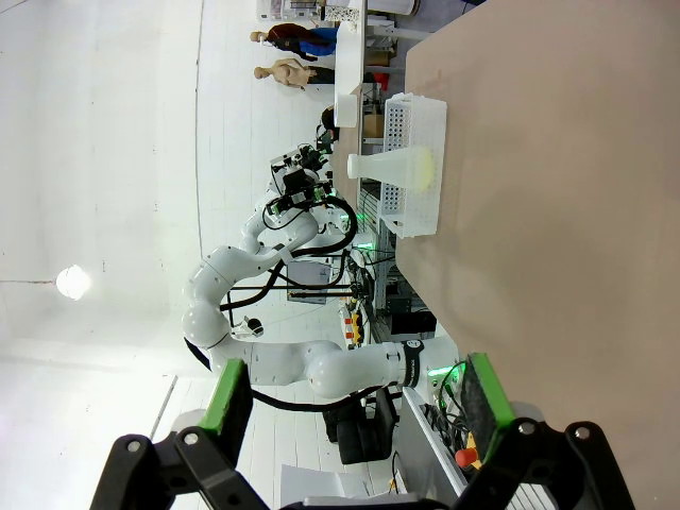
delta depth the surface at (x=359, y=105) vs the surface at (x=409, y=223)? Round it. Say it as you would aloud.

Eighty-eight centimetres.

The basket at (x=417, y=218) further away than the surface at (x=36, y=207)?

No.

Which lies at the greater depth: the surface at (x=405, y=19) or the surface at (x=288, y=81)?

The surface at (x=288, y=81).

